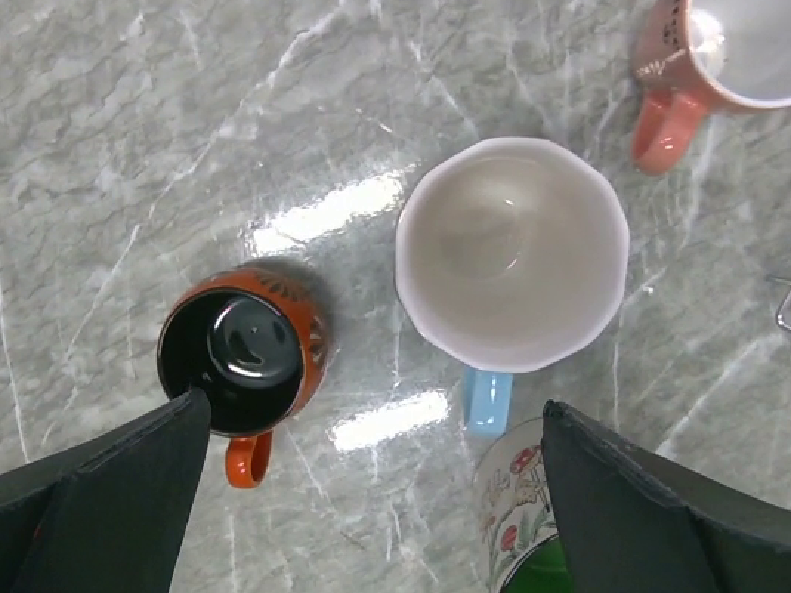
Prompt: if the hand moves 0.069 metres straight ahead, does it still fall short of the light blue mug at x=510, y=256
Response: yep

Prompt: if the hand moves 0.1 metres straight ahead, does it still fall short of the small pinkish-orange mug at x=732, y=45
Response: yep

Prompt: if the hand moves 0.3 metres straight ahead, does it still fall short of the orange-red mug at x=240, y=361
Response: nope

